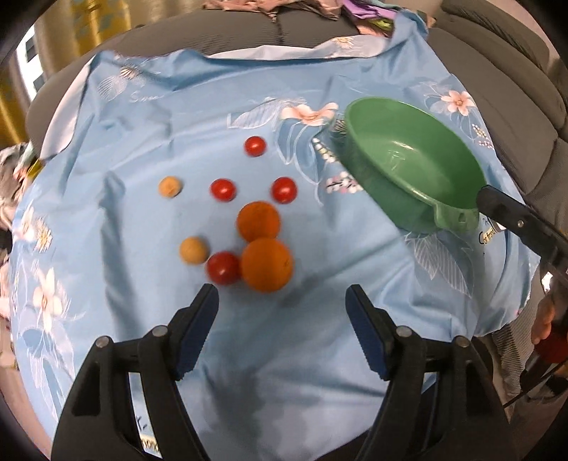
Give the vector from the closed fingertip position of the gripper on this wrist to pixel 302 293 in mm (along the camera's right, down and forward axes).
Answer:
(16, 19, 56)

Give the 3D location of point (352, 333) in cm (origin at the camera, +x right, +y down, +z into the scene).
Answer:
(5.9, 8.9, 16.9)

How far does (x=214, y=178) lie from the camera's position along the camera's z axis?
0.253m

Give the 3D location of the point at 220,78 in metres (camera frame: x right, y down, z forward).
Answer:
(-0.157, -0.372, 0.415)

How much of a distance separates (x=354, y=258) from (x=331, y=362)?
0.320ft

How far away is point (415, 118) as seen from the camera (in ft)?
0.848

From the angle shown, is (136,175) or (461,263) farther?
(136,175)

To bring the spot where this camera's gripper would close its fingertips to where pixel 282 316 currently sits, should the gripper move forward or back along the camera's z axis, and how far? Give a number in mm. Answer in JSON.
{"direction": "forward", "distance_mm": 44}

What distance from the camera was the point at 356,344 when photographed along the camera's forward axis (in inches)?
6.52

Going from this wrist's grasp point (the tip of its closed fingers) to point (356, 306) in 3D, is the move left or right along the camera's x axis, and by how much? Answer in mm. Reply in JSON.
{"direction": "right", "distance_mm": 34}

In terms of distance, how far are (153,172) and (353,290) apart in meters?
0.282

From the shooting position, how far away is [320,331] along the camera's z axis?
16.5 centimetres

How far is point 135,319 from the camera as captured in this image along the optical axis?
15.9 centimetres

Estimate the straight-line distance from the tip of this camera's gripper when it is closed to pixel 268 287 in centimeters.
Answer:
3.9

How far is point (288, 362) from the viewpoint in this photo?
0.145 m

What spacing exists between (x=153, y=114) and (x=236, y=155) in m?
0.197

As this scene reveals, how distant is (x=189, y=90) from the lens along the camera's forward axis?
38.2 centimetres

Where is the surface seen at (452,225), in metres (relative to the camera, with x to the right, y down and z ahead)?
(0.152, -0.006, 0.155)

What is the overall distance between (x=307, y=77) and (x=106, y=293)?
0.547 meters

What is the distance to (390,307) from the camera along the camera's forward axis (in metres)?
0.179

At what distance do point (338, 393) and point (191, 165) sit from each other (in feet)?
0.987

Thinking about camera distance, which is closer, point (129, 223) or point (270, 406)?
point (270, 406)

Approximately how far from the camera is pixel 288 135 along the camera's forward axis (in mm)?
269

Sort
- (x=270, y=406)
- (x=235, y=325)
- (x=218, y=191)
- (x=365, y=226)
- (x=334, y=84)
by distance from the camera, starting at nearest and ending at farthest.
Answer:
(x=270, y=406) → (x=235, y=325) → (x=365, y=226) → (x=218, y=191) → (x=334, y=84)

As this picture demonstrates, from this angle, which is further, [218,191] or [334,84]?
[334,84]

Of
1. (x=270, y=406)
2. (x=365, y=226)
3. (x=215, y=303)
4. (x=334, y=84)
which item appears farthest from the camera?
(x=334, y=84)

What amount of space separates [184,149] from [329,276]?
9.62 inches
